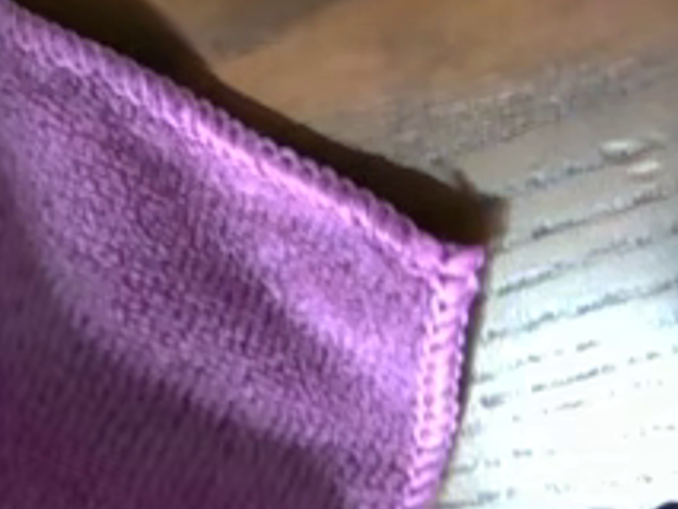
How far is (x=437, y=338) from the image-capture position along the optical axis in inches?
4.83

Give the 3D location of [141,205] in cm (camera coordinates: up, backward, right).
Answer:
(0.6, -12.9, -2.5)

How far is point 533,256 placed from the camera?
12.3 cm

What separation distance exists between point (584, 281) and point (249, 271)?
0.134ft

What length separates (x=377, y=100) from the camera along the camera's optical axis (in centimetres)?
12.3

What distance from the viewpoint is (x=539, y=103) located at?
0.12 metres

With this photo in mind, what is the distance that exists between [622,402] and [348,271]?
0.114 feet

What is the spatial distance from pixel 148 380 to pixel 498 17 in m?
0.06

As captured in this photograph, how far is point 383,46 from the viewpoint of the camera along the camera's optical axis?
0.12 m

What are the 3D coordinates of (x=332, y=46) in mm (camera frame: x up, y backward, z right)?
(25, -122, -1)

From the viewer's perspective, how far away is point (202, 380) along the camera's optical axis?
0.431 feet

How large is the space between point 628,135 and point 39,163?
70 mm

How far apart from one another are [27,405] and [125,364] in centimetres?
1.3

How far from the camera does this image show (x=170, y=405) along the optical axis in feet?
0.43

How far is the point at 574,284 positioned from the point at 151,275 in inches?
1.99

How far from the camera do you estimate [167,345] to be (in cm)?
13.0

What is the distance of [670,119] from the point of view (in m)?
0.11

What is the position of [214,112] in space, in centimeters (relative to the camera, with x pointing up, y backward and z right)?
(1.8, -12.9, -1.6)
